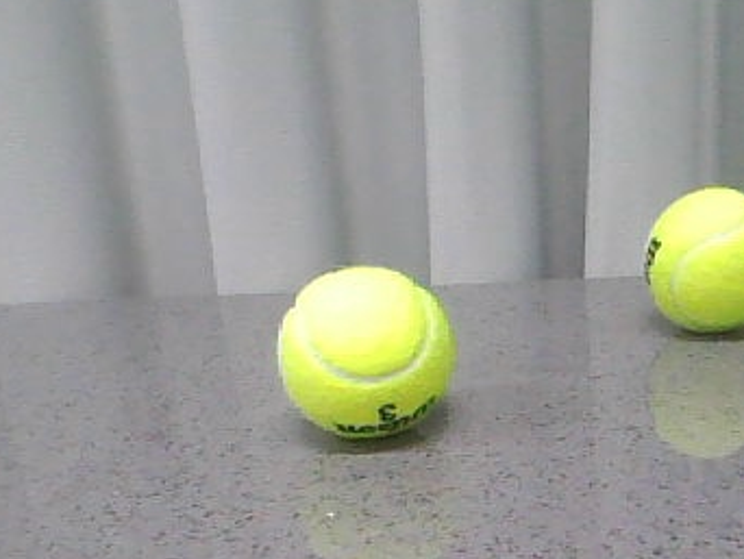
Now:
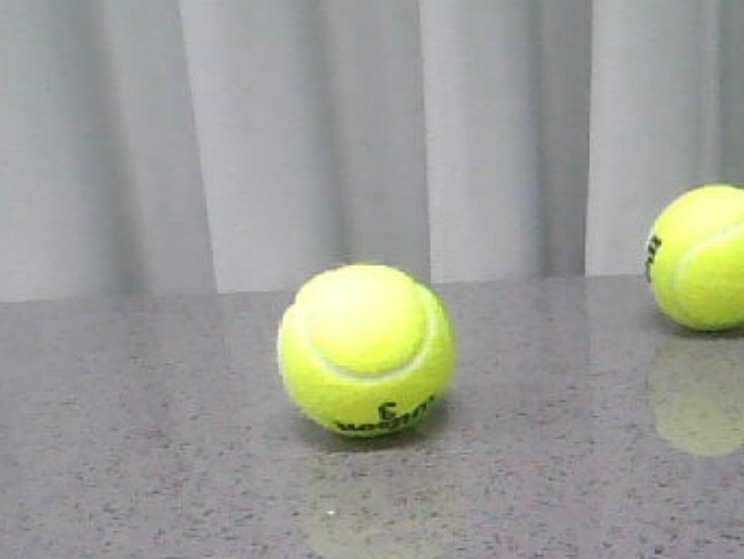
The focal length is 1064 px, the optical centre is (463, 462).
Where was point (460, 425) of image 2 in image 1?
[460, 427]
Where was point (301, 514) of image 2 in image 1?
[301, 515]
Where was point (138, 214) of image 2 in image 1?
[138, 216]
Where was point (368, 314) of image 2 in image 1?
[368, 316]
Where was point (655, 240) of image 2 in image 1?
[655, 242]
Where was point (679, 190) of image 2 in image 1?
[679, 192]
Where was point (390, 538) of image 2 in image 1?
[390, 539]
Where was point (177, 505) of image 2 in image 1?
[177, 507]
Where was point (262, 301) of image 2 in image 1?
[262, 303]
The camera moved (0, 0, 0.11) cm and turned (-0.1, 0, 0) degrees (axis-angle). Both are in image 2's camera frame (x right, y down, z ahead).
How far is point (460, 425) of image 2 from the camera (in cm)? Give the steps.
In image 1: (460, 427)
Lens distortion: small
Corrected for the turn = (460, 427) rotated by (0.1, 0, 0) degrees = (460, 425)
Parallax in x = 460 - 460 = 0 px, too small to triangulate
Estimated depth ≈ 42.4 cm
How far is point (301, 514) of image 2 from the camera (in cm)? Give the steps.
In image 1: (301, 515)
Lens distortion: small
Corrected for the turn = (301, 515) rotated by (0.1, 0, 0) degrees = (301, 513)
Parallax in y = 513 - 514 = -1 px, too small to triangulate
Estimated depth ≈ 35.9 cm
